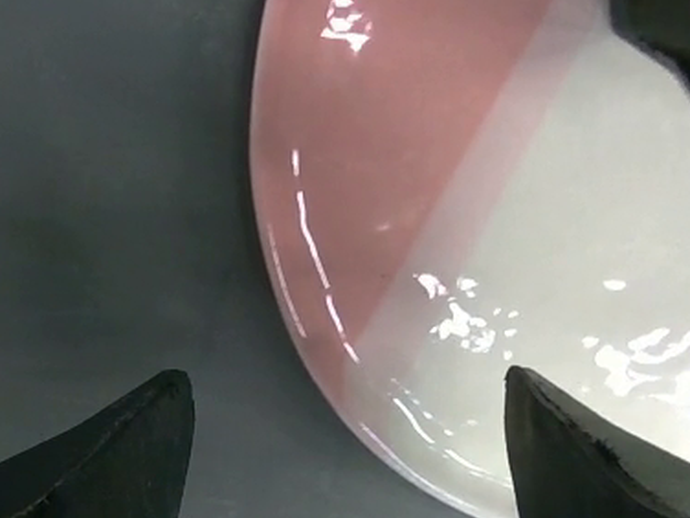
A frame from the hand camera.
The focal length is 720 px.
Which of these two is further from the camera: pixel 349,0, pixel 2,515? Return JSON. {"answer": "pixel 349,0"}
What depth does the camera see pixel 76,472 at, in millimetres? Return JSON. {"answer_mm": 90}
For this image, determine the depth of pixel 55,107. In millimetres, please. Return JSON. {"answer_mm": 152}
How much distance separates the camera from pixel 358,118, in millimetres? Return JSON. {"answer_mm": 162}
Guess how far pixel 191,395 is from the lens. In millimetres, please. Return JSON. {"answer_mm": 154}
